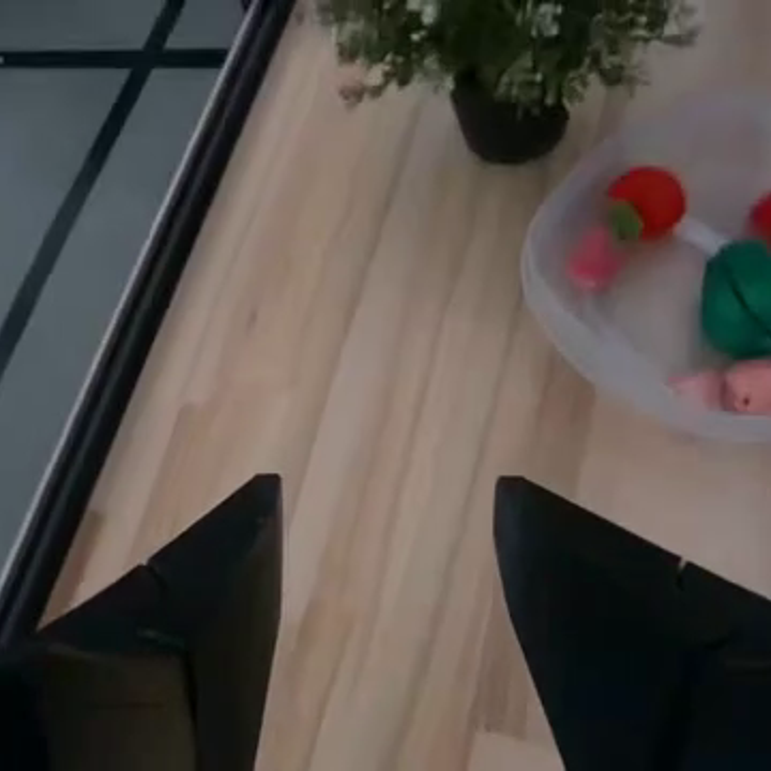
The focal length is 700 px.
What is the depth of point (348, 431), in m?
0.397
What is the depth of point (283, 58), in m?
0.533
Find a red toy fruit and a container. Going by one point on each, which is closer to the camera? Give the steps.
Red toy fruit: pixel (647, 195), depth ≈ 35.8 cm
Container: pixel (733, 142), depth ≈ 39.4 cm
Comparison: 35.8 < 39.4
Answer: red toy fruit
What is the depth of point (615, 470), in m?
0.346
